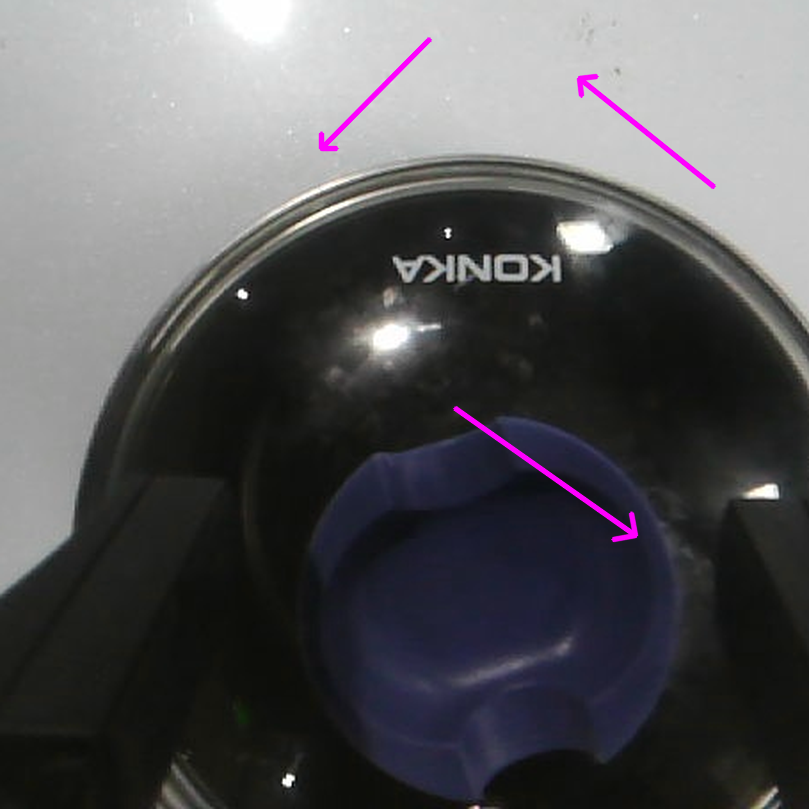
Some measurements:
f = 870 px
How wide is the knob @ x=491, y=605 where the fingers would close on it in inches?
About 2.4 inches
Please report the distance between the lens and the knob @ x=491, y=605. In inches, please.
About 5.8 inches
